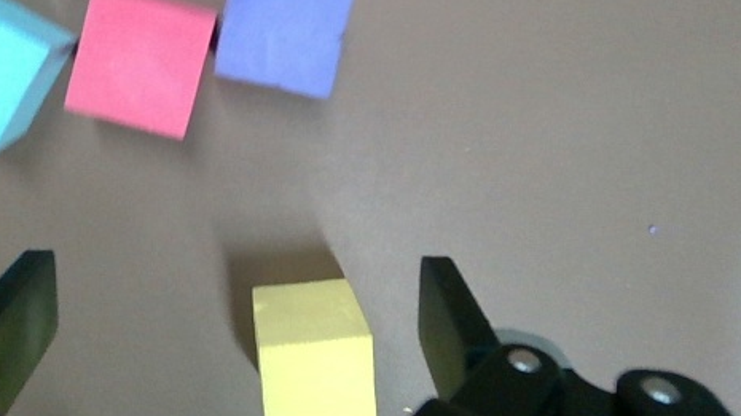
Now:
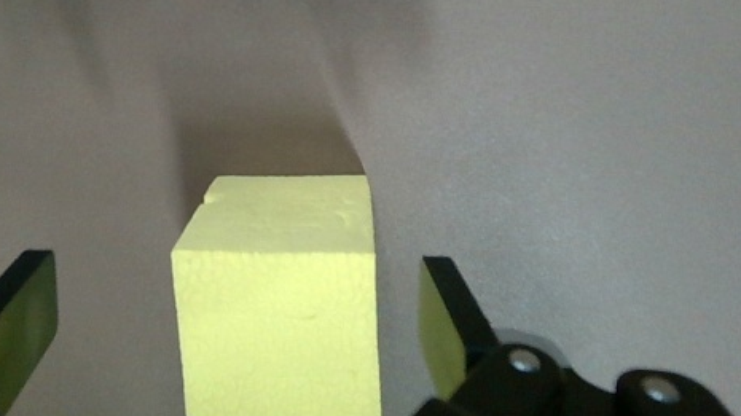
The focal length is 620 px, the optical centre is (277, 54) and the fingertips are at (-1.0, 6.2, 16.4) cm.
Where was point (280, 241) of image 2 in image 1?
[317, 333]
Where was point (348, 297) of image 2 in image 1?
[359, 363]
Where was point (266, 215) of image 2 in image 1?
[301, 315]
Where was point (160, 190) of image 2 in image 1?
[213, 297]
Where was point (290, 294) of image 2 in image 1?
[327, 365]
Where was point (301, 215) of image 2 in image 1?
[321, 313]
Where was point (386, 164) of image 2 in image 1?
[357, 271]
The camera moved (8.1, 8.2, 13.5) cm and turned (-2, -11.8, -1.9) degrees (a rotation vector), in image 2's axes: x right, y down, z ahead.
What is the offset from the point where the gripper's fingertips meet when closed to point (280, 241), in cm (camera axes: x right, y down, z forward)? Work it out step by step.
Match in image 1: (317, 333)
Lens distortion: small
Without the rotation = (317, 333) rotated by (2, 11.8, 1.9) degrees = (438, 319)
Shift in x = 438 - 280 = 158 px
Pixels from centre = 438 - 277 = 161 px
Depth = (focal length * move right - pixels from centre * move ahead) / shift = (620 * 8.1 - 161 * 13.5) / 158 = (5022 - 2173.5) / 158 = 2848.5 / 158 = 18.0 cm
Right of the camera = (x - centre x) * depth / focal length = (280 - 277) * 18.0 / 620 = 0.1 cm
Down from the camera = (y - centre y) * depth / focal length = (241 - 54) * 18.0 / 620 = 5.4 cm
From the fingertips = (right, down, depth) - fingertips = (0.1, 5.4, 18.0) - (-1.0, 6.2, 16.4) = (1.1, -0.8, 1.6) cm
Would closing now pinch that exact spot? no
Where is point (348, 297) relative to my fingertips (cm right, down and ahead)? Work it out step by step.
Match in image 1: (359, 363)
Lens distortion: small
Without the rotation = (359, 363) rotated by (2, 11.8, 1.9) degrees = (481, 355)
Shift in x = 481 - 348 = 133 px
Pixels from centre = 481 - 277 = 204 px
Depth = (focal length * move right - pixels from centre * move ahead) / shift = (620 * 8.1 - 204 * 13.5) / 133 = (5022 - 2754) / 133 = 2268 / 133 = 17.1 cm
Right of the camera = (x - centre x) * depth / focal length = (348 - 277) * 17.1 / 620 = 2.0 cm
Down from the camera = (y - centre y) * depth / focal length = (297 - 54) * 17.1 / 620 = 6.7 cm
From the fingertips = (right, down, depth) - fingertips = (2.0, 6.7, 17.1) - (-1.0, 6.2, 16.4) = (3.0, 0.5, 0.7) cm
Would closing now pinch that exact spot? maybe
